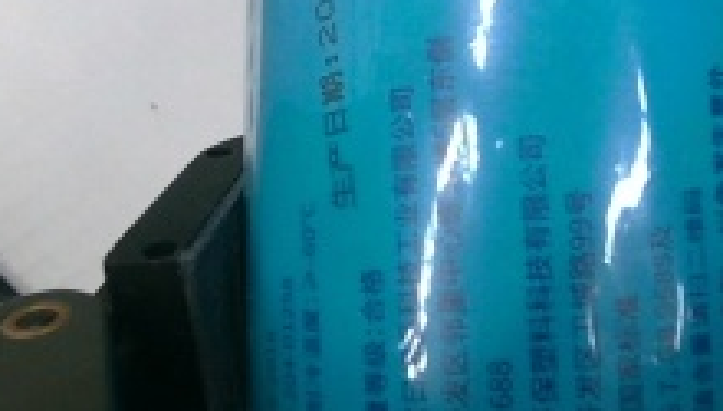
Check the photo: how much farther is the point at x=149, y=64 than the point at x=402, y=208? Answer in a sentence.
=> How much farther the point at x=149, y=64 is than the point at x=402, y=208 from the camera: 232 mm.
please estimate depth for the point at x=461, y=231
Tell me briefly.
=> The point at x=461, y=231 sits 66 mm from the camera.
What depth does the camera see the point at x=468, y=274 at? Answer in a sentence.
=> The distance from the camera to the point at x=468, y=274 is 66 mm.
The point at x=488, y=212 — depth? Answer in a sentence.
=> The point at x=488, y=212 has a depth from the camera of 66 mm.
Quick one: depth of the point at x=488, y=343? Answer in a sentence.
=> From the viewpoint of this photo, the point at x=488, y=343 is 65 mm away.
